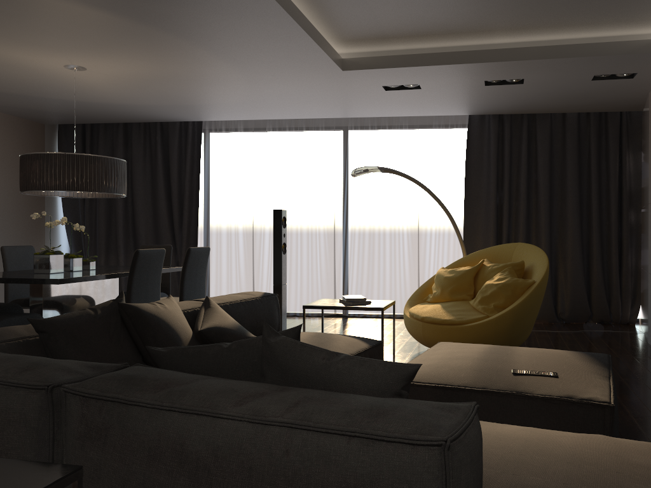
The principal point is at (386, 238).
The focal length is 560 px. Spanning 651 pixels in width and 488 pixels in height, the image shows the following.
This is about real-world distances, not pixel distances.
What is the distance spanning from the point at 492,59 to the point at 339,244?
3.46 meters

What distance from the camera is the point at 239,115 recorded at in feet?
22.0

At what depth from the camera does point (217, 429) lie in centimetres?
127

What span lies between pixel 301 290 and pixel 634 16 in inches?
194

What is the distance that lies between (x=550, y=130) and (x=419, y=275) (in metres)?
2.39

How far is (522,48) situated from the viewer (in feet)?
15.0

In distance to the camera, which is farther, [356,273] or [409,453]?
[356,273]

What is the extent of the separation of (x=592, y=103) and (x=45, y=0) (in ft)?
16.5

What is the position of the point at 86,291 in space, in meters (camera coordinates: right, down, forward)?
(-2.59, 0.46, 4.82)

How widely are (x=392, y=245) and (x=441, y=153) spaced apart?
4.39 feet

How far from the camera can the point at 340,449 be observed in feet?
3.77

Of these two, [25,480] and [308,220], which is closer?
[25,480]

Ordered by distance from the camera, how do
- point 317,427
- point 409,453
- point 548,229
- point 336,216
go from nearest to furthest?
point 409,453
point 317,427
point 548,229
point 336,216

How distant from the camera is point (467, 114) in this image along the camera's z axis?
6.61 m

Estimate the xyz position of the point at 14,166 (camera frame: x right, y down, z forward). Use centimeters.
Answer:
(-450, -87, 675)

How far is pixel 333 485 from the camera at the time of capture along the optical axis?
1.14 meters

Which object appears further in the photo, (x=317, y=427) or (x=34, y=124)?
(x=34, y=124)

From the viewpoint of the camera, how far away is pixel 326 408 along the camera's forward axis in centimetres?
125

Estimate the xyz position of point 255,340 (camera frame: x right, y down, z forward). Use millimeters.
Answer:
(-399, 311, 1694)

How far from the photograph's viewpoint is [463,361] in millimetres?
2845

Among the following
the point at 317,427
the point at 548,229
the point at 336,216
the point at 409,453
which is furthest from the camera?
the point at 336,216

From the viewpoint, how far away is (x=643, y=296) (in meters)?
6.20

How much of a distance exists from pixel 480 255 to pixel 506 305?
1.12 metres
